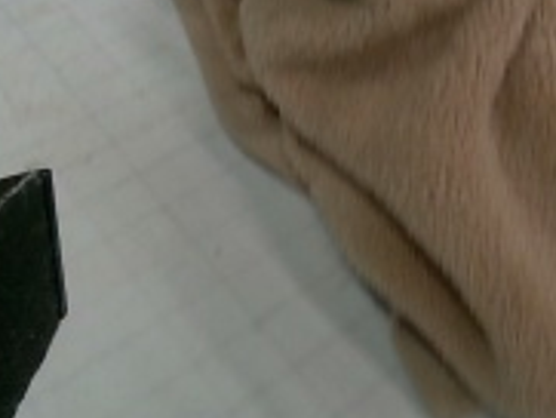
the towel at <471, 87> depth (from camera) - 18.4 cm.
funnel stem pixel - Not found.
